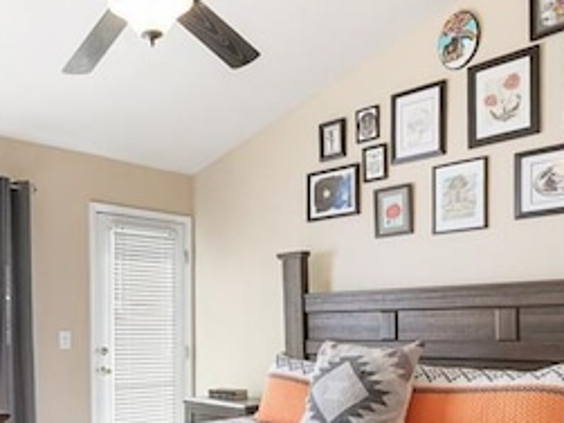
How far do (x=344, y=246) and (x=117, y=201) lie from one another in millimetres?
1691

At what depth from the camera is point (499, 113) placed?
368 cm

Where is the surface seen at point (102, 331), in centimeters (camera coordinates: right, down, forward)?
(-130, 86, 449)

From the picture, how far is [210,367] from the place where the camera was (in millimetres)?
4909

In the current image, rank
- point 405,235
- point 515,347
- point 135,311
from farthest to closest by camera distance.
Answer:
1. point 135,311
2. point 405,235
3. point 515,347

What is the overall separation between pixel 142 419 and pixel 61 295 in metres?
1.15

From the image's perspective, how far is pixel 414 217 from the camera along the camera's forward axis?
3.96 meters

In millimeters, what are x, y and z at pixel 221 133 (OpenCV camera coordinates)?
(-458, -534, 4792)

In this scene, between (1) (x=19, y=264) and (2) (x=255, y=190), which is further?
(2) (x=255, y=190)

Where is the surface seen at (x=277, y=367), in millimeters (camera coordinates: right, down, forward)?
(-32, 862, 3538)

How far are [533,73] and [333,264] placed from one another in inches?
59.6

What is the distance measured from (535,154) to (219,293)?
2.39 meters

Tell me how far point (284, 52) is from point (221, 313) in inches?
77.0

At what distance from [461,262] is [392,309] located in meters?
0.46

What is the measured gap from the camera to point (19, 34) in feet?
10.9

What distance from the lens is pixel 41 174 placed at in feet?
14.2

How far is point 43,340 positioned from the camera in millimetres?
4131

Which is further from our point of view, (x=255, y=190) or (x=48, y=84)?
(x=255, y=190)

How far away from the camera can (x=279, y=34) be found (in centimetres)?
385

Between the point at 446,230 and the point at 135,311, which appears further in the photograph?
the point at 135,311

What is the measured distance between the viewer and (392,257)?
403 cm

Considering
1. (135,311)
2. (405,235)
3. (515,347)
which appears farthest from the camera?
(135,311)

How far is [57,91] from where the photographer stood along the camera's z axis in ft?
12.6
